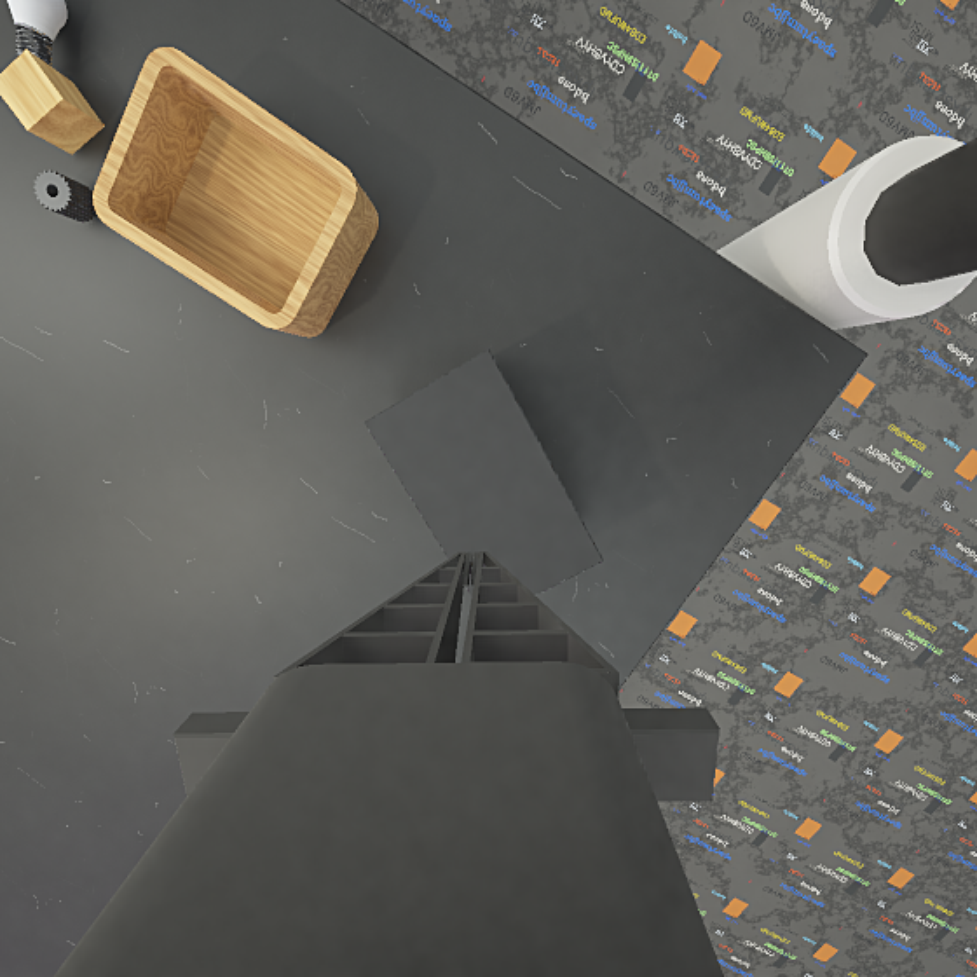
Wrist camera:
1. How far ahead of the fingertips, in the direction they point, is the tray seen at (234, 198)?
13cm
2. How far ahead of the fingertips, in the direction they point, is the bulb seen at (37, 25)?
12cm
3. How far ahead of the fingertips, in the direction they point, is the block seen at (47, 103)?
11cm
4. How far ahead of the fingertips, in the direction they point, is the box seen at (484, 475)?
7cm
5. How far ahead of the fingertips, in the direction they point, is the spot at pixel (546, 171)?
14cm
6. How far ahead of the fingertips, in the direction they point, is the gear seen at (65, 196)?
12cm
